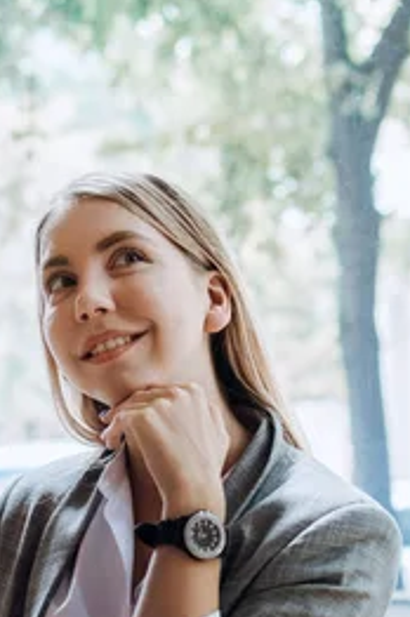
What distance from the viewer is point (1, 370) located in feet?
8.84

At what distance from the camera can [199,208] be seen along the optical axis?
2.05 metres

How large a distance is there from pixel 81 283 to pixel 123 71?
0.71 metres

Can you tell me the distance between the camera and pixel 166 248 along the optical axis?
198 centimetres

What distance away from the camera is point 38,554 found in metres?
1.98

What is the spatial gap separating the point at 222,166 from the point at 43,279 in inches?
20.3

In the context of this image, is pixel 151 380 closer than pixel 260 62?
Yes

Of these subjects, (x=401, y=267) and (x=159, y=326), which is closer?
(x=159, y=326)

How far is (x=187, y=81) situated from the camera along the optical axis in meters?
2.52

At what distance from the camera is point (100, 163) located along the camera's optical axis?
102 inches

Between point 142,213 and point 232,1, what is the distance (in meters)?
0.60

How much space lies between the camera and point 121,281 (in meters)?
1.95

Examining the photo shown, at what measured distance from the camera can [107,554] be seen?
1896 mm

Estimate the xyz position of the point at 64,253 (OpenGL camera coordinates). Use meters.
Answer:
(-0.16, 0.06, -1.98)

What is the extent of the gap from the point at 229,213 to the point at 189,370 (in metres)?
0.52

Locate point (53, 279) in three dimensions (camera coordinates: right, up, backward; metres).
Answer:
(-0.18, 0.03, -2.02)

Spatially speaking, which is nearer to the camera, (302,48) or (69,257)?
(69,257)

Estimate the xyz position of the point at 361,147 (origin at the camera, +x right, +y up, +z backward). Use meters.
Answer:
(0.21, 0.22, -2.36)

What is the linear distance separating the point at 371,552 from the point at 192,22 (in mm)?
1029

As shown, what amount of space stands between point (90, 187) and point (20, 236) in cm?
71

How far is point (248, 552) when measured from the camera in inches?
70.3
